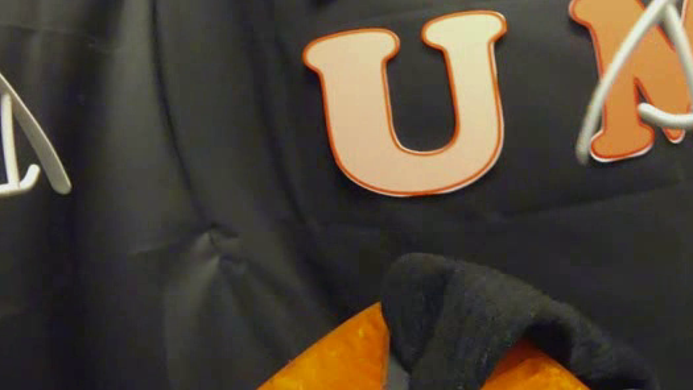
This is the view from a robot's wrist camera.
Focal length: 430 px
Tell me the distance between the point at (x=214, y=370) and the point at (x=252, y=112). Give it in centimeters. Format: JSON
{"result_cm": 54.3}
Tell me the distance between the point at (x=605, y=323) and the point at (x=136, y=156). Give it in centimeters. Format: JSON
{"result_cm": 86.6}
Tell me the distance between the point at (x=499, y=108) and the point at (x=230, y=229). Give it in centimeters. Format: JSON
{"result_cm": 53.4}
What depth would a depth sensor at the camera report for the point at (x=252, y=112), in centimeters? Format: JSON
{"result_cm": 74.8}
